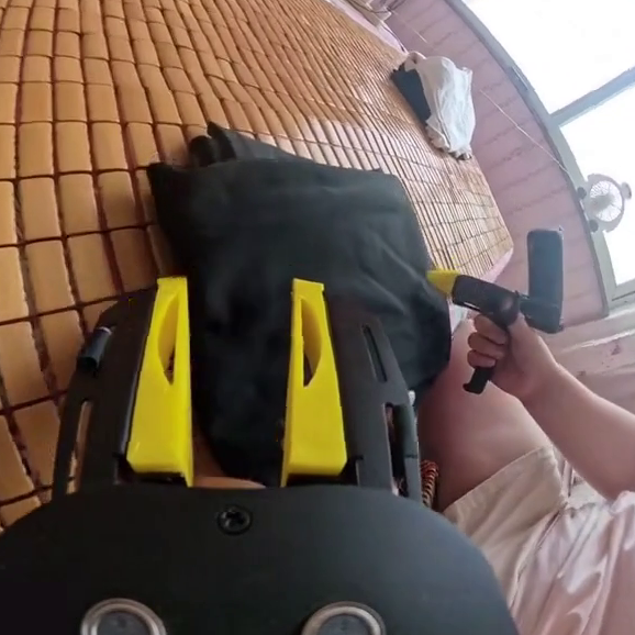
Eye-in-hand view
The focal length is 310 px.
Q: Estimate the camera's range to the point at x=313, y=464.
A: The camera is separated from the point at x=313, y=464 by 6.7 centimeters.
Q: Is the point at x=155, y=41 in excess of 10 centimeters from the lens? Reply YES or NO.
A: YES.
Q: Tell me how far it is between the point at x=34, y=496 and the point at x=107, y=44.
A: The 3D distance between the point at x=34, y=496 and the point at x=107, y=44 comes to 34.4 centimeters.
Q: The point at x=430, y=224 is it farther from camera than the point at x=3, y=369? Reply YES or NO.
A: YES.
